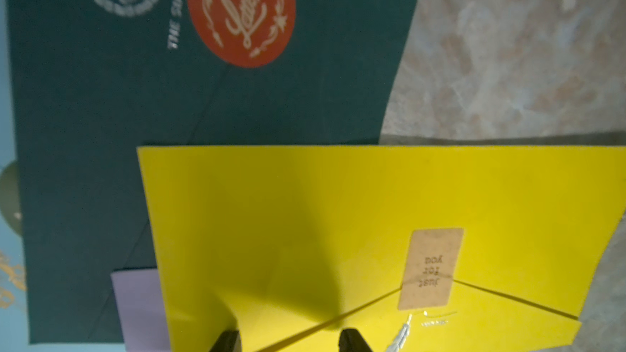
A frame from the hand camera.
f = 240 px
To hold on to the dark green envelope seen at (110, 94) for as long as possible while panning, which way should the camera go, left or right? Left.
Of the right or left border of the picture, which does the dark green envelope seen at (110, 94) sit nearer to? Left.
